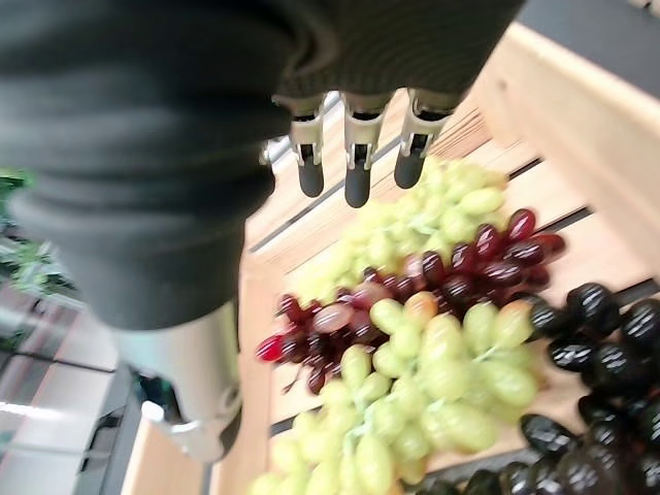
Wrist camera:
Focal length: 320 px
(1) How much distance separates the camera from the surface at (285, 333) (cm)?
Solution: 28.1 cm
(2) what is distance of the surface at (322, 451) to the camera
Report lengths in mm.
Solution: 211 mm
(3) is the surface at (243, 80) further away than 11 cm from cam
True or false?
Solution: False
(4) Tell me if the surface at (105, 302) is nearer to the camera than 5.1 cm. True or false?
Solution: False
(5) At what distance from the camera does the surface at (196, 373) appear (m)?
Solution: 0.077 m
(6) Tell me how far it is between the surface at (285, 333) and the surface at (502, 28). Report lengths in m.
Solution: 0.248 m
